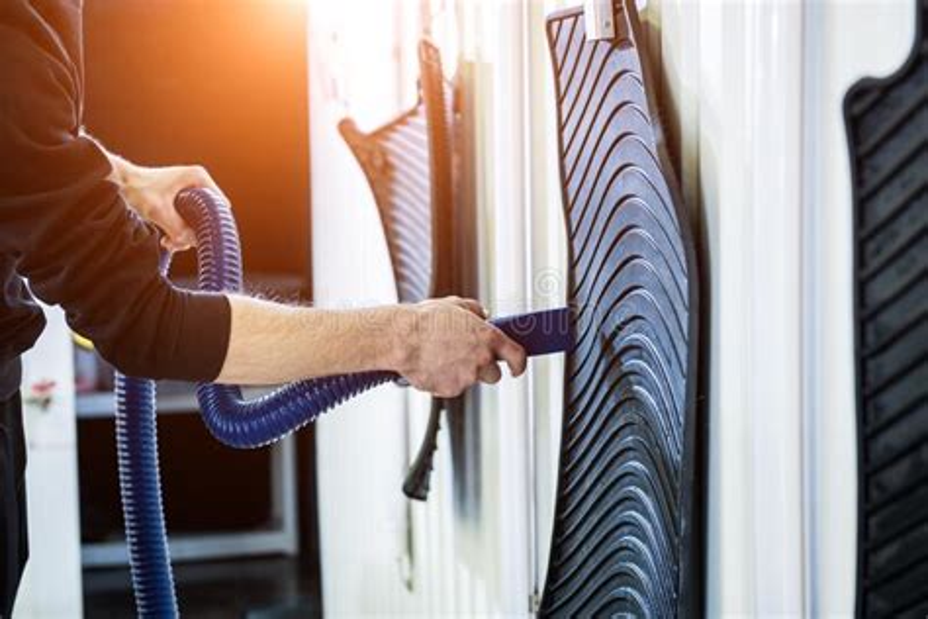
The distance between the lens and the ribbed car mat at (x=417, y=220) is 233.1 cm.
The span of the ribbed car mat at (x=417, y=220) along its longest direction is 66.0 cm.
